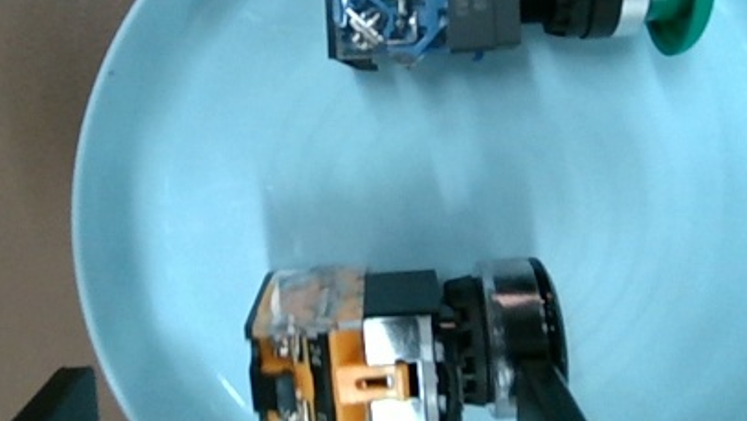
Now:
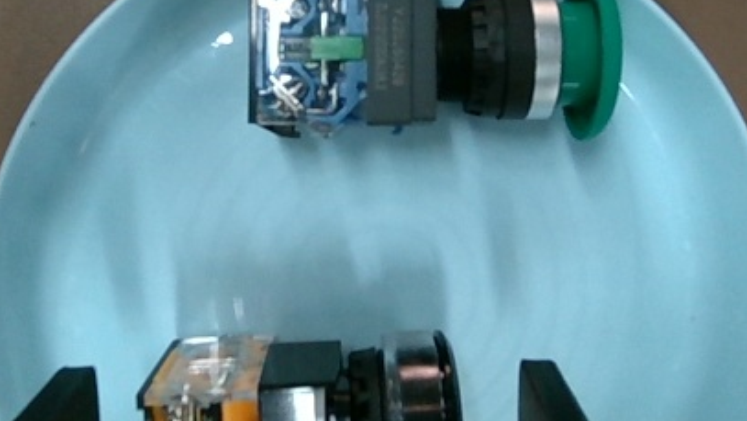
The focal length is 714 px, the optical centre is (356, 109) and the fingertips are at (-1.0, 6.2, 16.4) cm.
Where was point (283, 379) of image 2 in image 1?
[386, 308]
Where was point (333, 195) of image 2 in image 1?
[414, 125]
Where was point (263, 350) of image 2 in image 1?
[359, 280]
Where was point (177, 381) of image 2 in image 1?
[280, 312]
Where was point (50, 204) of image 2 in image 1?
[135, 150]
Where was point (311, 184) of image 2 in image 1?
[391, 116]
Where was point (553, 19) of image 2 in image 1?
out of view
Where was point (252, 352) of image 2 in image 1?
[347, 282]
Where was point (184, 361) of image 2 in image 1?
[282, 293]
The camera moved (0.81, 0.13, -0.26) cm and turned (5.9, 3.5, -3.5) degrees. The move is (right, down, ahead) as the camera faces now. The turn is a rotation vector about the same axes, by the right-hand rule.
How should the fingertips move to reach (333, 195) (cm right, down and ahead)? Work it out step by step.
Same point in image 1: (414, 125)
Lens distortion: small
Without the rotation = (414, 125) rotated by (-5.9, -3.5, 3.5) degrees = (367, 201)
Disparity in x = 367 - 333 = 34 px
Pixels from centre = 367 - 356 = 11 px
Depth = (focal length · move right - pixels from centre · move ahead) / disparity = (714 · 0.81 - 11 · (-0.26)) / 34 = (578.34 - (-2.86)) / 34 = 581.2 / 34 = 17.1 cm
Right of the camera = (x - centre x) · depth / focal length = (333 - 356) · 17.1 / 714 = -0.6 cm
Down from the camera = (y - centre y) · depth / focal length = (195 - 109) · 17.1 / 714 = 2.1 cm
Offset = (right, down, depth) - fingertips = (-0.6, 2.1, 17.1) - (-1.0, 6.2, 16.4) = (0.4, -4.1, 0.7) cm
Between the fingers? no
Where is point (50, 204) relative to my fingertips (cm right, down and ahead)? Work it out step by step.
Same point in image 1: (135, 150)
Lens distortion: small
Without the rotation = (135, 150) rotated by (-5.9, -3.5, 3.5) degrees = (79, 211)
Disparity in x = 79 - 50 = 29 px
Pixels from centre = 79 - 356 = -277 px
Depth = (focal length · move right - pixels from centre · move ahead) / disparity = (714 · 0.81 - (-277) · (-0.26)) / 29 = (578.34 - 72.02) / 29 = 506.32 / 29 = 17.5 cm
Right of the camera = (x - centre x) · depth / focal length = (50 - 356) · 17.5 / 714 = -7.5 cm
Down from the camera = (y - centre y) · depth / focal length = (204 - 109) · 17.5 / 714 = 2.3 cm
Offset = (right, down, depth) - fingertips = (-7.5, 2.3, 17.5) - (-1.0, 6.2, 16.4) = (-6.5, -3.9, 1.1) cm
Between the fingers? no
